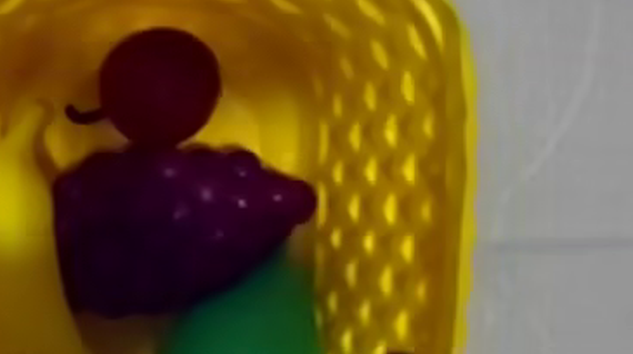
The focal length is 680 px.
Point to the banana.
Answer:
(23, 292)

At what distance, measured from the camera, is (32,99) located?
248 millimetres

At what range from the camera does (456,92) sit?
21.1 cm

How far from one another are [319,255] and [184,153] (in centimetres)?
8.2

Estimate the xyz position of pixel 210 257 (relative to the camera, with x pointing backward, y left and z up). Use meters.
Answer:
(-0.233, 0.037, -0.028)

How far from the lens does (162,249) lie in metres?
0.227

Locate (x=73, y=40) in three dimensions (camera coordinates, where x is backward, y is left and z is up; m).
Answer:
(-0.251, 0.095, 0.055)

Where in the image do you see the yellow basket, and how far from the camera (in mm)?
(408, 163), 243 mm

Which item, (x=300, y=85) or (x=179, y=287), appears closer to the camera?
(x=179, y=287)

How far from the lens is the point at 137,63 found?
9.35 inches

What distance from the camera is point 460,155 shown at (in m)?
0.213

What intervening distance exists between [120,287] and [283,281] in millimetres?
62

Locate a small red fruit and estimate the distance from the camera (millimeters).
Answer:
(158, 78), 239 millimeters

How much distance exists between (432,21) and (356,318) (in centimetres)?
12.1

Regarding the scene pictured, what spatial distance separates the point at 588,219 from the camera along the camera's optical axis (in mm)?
353

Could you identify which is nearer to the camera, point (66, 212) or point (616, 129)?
point (66, 212)

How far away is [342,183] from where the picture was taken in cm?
27.6

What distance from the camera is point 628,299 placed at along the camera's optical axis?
14.45 inches

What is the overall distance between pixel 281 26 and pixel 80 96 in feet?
0.284

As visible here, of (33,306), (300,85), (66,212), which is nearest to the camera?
(33,306)
